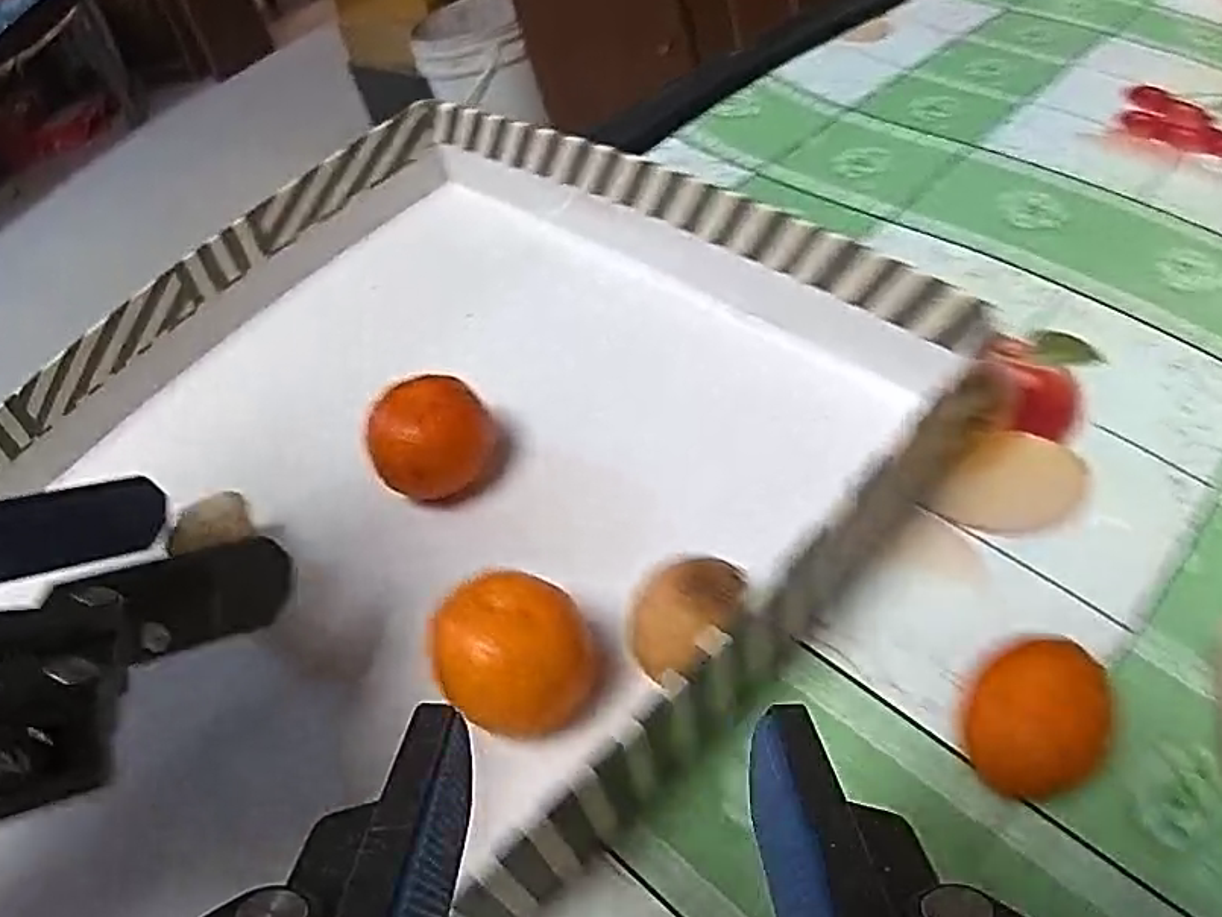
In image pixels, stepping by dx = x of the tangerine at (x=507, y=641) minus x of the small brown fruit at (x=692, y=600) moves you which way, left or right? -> left
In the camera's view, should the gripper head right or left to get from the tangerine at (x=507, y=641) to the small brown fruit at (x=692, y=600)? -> right
